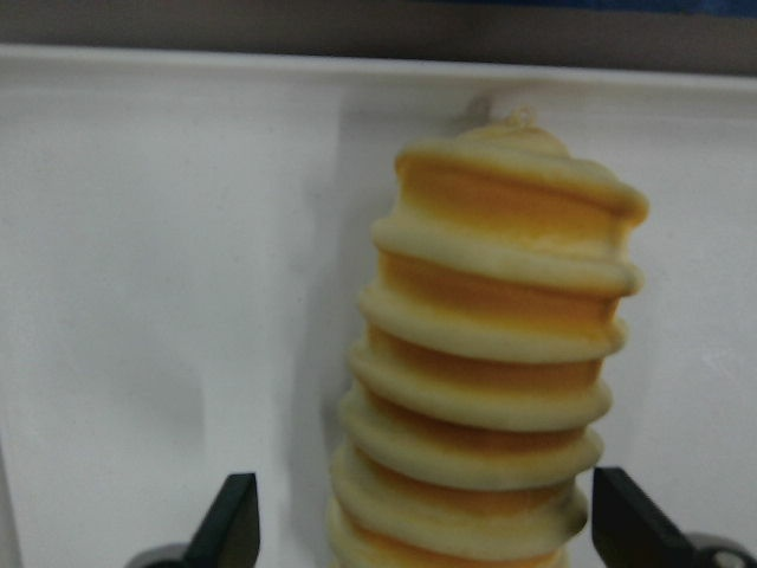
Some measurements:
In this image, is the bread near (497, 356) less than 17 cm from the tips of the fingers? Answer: Yes
